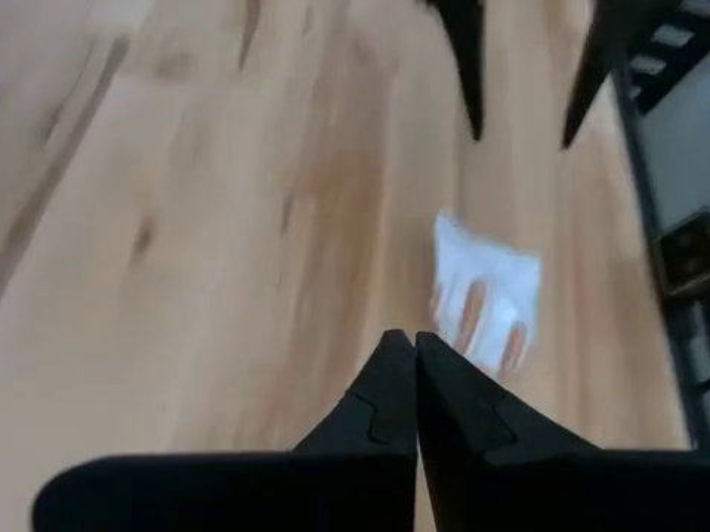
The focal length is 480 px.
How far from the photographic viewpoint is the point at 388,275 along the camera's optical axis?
274mm

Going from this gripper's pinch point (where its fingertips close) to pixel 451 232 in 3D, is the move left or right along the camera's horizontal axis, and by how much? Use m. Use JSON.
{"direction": "right", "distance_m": 0.046}

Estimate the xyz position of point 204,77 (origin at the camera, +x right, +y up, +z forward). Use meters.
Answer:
(-0.098, 0.123, 0.317)

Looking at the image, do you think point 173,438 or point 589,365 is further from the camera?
point 589,365

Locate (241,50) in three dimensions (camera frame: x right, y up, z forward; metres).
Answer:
(-0.078, 0.149, 0.334)

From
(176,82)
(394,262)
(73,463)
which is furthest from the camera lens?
(176,82)

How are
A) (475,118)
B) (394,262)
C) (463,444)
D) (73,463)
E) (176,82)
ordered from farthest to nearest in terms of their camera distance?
(176,82) > (394,262) > (475,118) > (73,463) > (463,444)

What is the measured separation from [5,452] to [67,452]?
0.91 inches

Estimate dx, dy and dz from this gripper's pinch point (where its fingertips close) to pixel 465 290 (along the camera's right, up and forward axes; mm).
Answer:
(50, 6, 168)

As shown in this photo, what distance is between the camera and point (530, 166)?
339mm

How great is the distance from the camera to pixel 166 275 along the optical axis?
248 millimetres

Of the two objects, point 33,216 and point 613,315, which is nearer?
point 33,216

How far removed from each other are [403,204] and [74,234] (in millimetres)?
182

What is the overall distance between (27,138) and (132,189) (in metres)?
0.065

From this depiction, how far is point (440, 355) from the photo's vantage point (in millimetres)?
89

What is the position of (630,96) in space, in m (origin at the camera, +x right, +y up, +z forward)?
(0.239, 0.147, 0.404)

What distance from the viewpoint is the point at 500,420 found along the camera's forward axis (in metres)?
0.064

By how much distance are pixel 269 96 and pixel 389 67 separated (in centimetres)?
9.8

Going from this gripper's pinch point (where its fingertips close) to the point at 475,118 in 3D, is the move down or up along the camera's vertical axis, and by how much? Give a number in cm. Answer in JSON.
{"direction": "up", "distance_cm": 9.6}

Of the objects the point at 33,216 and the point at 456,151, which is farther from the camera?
the point at 456,151

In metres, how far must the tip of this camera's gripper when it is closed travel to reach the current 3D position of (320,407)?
0.136

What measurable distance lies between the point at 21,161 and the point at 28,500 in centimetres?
17.2

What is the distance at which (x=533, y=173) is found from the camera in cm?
33.5

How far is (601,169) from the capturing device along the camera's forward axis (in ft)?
1.154

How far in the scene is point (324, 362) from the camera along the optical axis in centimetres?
24.3

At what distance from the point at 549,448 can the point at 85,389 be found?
218mm

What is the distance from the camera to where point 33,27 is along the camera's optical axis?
1.007 ft
